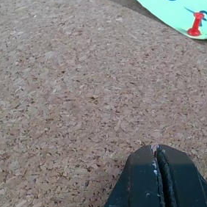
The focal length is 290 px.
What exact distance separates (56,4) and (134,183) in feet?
0.454

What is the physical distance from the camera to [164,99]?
0.427ft

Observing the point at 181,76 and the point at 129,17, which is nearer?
the point at 181,76

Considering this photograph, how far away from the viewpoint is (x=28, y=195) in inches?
3.71

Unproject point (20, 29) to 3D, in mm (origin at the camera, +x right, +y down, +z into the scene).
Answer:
(-43, -38, 161)

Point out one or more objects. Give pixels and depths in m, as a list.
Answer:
- red pushpin (195,25): 0.174 m

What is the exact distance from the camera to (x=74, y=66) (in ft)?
0.466

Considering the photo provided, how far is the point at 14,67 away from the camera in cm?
13.9

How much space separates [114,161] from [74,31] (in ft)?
0.280

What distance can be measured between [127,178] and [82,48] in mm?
87

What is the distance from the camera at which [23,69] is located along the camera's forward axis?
0.138 meters

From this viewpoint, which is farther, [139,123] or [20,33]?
[20,33]

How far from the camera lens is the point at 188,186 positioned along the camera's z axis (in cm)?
7.0

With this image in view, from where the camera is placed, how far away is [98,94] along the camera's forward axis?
0.425ft

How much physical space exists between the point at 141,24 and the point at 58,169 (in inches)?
4.20

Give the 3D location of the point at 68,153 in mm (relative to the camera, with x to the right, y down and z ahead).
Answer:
(-13, 18, 107)

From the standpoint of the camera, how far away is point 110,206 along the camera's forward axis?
7.2 centimetres

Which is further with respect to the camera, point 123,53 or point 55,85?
point 123,53
